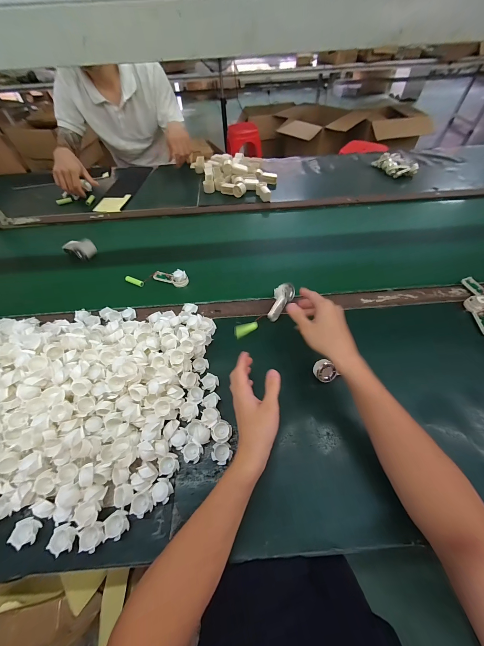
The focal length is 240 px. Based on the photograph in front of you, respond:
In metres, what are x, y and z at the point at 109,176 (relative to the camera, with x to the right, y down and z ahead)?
(-0.577, -0.637, 1.035)

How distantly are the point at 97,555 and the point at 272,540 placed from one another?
23.8 centimetres

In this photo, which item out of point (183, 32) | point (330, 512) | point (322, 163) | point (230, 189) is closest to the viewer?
point (330, 512)

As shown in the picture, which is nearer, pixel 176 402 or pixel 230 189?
pixel 176 402

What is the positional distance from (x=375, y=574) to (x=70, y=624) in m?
0.809

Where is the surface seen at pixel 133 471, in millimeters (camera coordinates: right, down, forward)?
(-166, 226, 363)

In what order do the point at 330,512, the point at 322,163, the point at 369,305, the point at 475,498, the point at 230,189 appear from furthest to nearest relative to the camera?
1. the point at 322,163
2. the point at 230,189
3. the point at 369,305
4. the point at 330,512
5. the point at 475,498

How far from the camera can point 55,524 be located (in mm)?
334

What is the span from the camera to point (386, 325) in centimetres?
56.2

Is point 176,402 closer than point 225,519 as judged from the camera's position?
No

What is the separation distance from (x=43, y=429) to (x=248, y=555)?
0.342 m

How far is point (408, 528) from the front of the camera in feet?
1.085

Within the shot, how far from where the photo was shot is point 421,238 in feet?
4.494

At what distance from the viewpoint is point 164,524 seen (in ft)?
1.124

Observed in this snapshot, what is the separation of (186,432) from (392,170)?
1.143m

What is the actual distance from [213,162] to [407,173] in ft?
2.509

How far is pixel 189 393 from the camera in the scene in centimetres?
42.8

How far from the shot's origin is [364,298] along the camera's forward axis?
0.559 meters

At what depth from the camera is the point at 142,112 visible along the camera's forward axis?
99.3 cm

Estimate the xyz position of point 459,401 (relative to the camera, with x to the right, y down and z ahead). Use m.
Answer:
(0.388, 0.139, 0.424)

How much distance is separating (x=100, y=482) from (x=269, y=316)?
40.2 cm

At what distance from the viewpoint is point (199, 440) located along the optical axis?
38.0cm
